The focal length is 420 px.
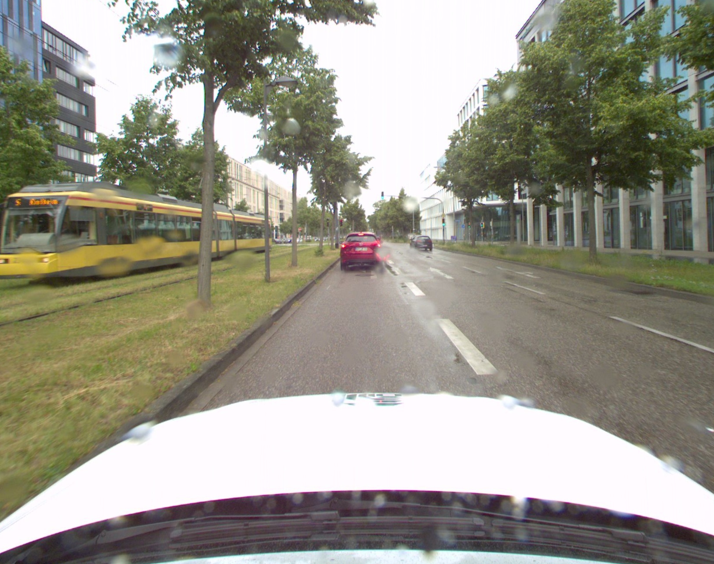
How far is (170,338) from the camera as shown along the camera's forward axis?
5.69 metres

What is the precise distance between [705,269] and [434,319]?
42.2ft

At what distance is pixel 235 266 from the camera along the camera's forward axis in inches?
821

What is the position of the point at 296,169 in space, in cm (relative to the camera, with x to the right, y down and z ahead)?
(-235, -433, 1603)

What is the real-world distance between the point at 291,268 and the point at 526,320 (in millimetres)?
11463

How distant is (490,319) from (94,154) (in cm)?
2657

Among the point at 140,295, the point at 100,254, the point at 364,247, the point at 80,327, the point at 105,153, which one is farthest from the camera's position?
the point at 105,153

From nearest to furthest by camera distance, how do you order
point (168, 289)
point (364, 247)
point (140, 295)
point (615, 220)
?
1. point (140, 295)
2. point (168, 289)
3. point (364, 247)
4. point (615, 220)

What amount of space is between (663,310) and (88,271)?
15.8 m

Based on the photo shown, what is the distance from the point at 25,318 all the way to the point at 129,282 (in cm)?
645

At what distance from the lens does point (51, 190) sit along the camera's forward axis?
14388 millimetres

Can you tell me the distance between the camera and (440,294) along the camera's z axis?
10.8 m

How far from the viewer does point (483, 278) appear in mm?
14493

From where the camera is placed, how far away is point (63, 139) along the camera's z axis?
715 inches

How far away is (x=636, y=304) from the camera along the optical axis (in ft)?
29.0

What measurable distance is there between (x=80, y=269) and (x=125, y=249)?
2040 mm

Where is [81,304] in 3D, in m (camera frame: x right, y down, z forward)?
(-5.88, 0.43, 9.22)

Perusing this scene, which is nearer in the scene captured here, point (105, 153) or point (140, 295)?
point (140, 295)

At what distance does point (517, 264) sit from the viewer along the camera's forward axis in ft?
67.2

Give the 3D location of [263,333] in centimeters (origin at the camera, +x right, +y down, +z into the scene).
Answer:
(-146, 77, 681)

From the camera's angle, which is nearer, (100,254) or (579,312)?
(579,312)

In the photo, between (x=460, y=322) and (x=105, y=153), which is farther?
(x=105, y=153)

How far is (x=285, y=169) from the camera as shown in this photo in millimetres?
17178
